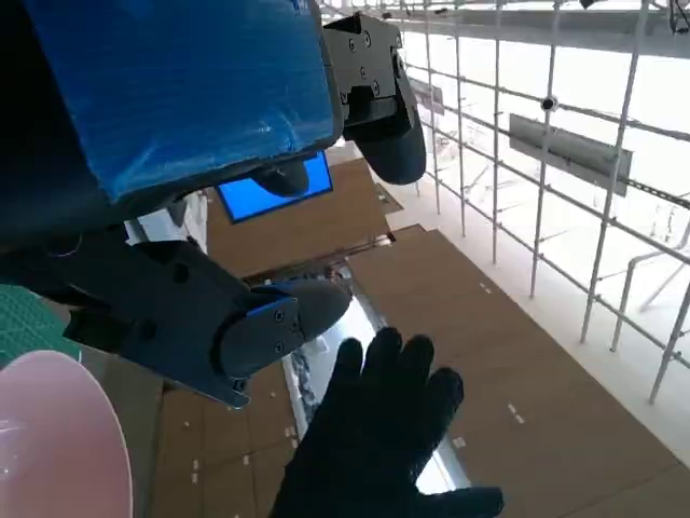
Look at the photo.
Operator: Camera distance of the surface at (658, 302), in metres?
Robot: 2.954 metres
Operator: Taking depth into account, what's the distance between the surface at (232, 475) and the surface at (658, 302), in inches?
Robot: 119.0 inches
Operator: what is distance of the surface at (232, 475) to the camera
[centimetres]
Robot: 221.5 centimetres
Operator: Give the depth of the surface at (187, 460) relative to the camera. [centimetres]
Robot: 233.2 centimetres
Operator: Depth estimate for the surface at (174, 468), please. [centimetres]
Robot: 229.8 centimetres
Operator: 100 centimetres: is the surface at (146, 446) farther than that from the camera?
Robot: Yep
